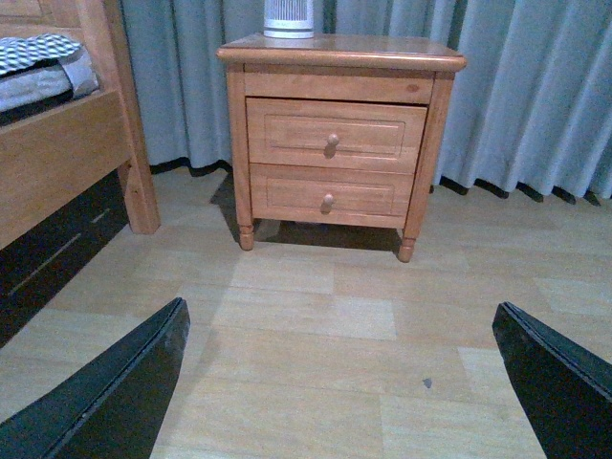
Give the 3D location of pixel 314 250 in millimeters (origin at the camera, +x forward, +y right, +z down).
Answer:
(1020, 22, 40)

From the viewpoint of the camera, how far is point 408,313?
0.82 meters

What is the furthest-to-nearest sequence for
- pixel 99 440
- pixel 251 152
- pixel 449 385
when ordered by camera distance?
pixel 251 152, pixel 449 385, pixel 99 440

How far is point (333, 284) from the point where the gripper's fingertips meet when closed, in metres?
0.81

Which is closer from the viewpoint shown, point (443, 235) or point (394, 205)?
point (394, 205)

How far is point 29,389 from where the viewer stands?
62.7cm

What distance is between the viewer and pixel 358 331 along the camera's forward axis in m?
0.77

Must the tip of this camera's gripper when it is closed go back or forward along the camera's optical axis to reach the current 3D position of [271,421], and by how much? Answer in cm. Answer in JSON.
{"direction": "forward", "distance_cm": 50.1}

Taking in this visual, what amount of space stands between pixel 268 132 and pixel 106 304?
19.97 inches

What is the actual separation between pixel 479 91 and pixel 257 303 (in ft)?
2.90

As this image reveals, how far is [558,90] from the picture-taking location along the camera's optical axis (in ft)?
3.63

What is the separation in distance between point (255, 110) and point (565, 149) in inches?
38.78

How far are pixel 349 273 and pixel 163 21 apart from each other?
91.1 cm

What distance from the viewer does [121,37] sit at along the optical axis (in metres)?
0.82

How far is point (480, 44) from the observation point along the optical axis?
3.434 feet

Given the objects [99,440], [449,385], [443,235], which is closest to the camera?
[99,440]

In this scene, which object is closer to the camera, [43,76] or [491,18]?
[43,76]

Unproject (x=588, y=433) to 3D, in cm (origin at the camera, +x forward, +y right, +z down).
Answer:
(7.3, 5.4, 3.8)

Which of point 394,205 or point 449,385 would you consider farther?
point 394,205

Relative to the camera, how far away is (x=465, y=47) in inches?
40.06

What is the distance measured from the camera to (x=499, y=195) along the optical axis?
4.370 feet

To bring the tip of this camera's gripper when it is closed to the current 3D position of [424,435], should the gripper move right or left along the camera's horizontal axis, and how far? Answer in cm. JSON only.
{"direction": "right", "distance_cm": 17.4}

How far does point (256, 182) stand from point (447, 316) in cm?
52.1

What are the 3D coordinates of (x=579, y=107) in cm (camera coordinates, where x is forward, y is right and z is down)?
(110.0, 79.6, -37.1)

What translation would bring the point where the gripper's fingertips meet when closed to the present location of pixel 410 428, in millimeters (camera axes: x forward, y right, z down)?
(493, 156, 283)

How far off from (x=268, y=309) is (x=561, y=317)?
2.094 ft

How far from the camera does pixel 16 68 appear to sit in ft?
2.17
